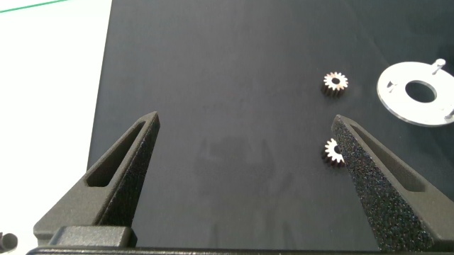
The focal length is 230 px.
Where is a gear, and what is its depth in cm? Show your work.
Location: (331, 155)
Edge pixels: (327, 144), (336, 166)
Span in pixels = sqrt((336 - 327)^2 + (166 - 144)^2) = 24 px
Physical span: about 3.7 cm
Distance from the camera = focal length * physical span / span in pixels = 230 * 3.7 / 24 = 35.5 cm
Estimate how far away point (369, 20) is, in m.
0.516
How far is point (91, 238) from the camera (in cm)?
6.1
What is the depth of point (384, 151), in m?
0.096
